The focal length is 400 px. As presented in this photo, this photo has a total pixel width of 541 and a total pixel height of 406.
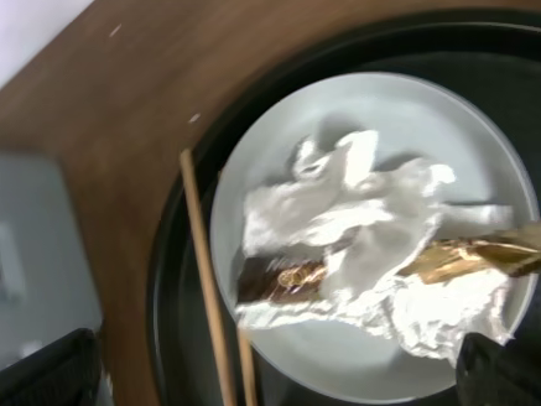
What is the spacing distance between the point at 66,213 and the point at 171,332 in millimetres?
150

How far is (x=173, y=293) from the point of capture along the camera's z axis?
12.04 inches

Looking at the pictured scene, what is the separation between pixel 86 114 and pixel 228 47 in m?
0.156

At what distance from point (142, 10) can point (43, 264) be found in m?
0.224

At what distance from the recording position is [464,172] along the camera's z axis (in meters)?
0.216

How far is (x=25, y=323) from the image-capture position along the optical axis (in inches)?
11.53

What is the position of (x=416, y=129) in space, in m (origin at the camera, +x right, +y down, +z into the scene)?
(0.083, -0.042, 0.226)

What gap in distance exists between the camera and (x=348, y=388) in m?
0.235

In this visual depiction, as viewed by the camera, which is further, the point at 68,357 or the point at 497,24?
the point at 497,24

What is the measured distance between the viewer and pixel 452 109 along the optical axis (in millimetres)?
206

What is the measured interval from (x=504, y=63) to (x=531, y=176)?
62mm

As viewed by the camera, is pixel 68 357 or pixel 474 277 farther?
pixel 474 277

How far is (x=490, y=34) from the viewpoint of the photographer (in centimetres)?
20.4

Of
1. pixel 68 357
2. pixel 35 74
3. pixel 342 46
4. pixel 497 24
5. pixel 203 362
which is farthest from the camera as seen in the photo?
pixel 35 74

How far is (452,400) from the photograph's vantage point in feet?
0.725

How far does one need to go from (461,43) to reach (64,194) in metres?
0.336

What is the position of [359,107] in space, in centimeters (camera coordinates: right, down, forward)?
(5.2, -5.6, 23.5)

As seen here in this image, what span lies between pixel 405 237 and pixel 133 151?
0.241 metres

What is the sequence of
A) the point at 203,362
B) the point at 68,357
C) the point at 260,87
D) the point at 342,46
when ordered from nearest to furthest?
the point at 68,357
the point at 342,46
the point at 260,87
the point at 203,362

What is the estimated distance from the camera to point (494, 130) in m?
0.194

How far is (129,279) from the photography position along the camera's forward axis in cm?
33.7

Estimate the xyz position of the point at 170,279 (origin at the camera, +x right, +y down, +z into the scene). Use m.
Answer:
(-0.075, 0.057, 0.304)
